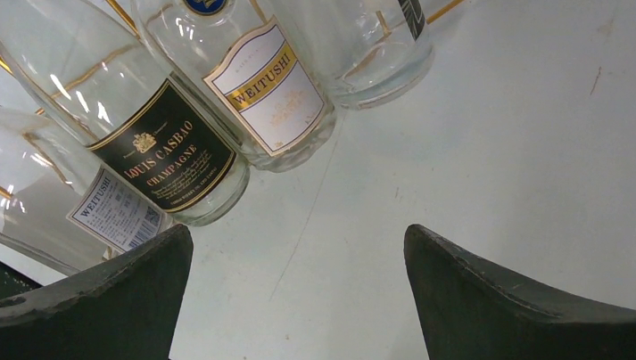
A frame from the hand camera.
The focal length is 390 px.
Query: Estimate how far from the lens pixel <222, 355> is.
Result: About 35.1 centimeters.
Query: Which is further into the scene, pixel <351, 146> or the black-labelled bottle at <166, 150>?
Result: Pixel <351, 146>.
Query: Can you tell how far pixel <204, 90> is from the camera?
Result: About 25.5 centimeters.
Query: Has pixel <37, 52> got more than 50 centimeters of space between it and the camera?
Result: No.
Query: So how far away from us is pixel <87, 213> in this picture?
Result: About 25.6 centimeters.
Query: What's the depth of pixel <210, 16> in this frame?
Result: About 22.4 centimeters.
Query: Does pixel <277, 232> sit beyond the 50 centimeters mark from the camera?
Result: No.
